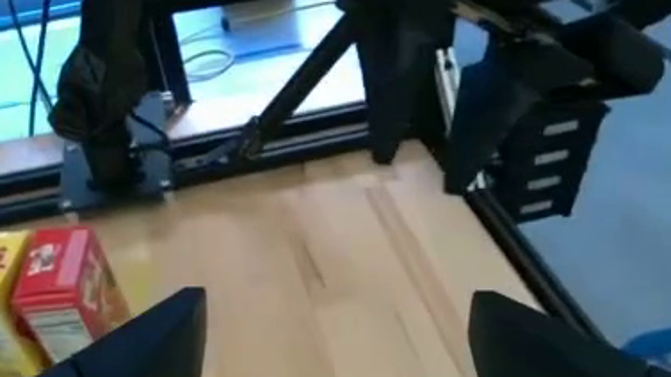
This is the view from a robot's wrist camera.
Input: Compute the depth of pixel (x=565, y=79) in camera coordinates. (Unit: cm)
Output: It's roughly 27.1 cm from the lens.
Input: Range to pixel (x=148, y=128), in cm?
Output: Approximately 66.5 cm.
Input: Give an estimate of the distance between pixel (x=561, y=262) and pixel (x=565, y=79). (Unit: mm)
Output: The distance is about 1468 mm.
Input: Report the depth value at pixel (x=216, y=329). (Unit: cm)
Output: Depth: 49.3 cm.
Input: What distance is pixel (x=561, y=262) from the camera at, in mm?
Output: That's 1624 mm.
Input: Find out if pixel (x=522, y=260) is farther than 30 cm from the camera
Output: Yes
